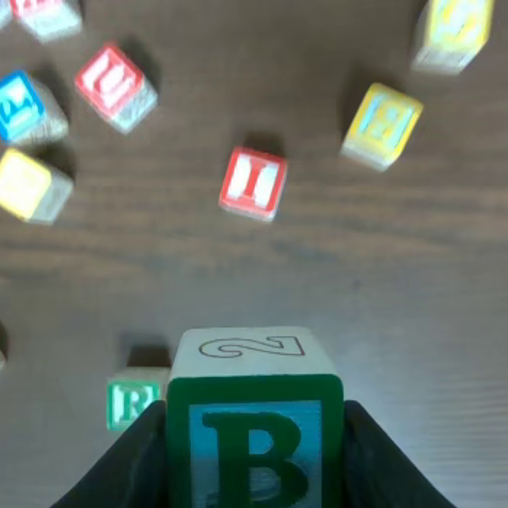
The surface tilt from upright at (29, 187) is 88°.
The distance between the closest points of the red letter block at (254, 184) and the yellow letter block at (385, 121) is 0.034 m.
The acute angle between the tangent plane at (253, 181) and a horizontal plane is 2°.
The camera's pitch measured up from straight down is 4°.
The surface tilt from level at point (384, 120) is 0°.
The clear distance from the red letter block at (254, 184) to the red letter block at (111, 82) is 0.061 m.
